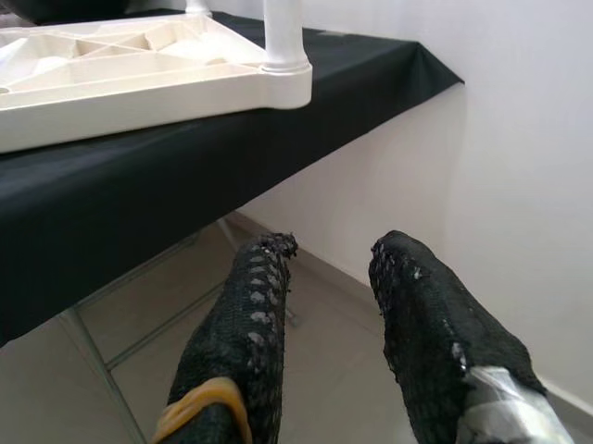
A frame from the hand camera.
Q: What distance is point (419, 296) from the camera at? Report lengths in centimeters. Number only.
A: 7.0
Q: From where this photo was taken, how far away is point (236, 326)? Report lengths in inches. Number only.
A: 2.4
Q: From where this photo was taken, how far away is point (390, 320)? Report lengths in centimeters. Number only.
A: 8.2
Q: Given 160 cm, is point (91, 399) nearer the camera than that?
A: yes
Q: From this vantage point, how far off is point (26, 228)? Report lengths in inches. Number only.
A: 9.7
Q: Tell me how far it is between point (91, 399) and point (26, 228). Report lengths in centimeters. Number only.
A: 74.5
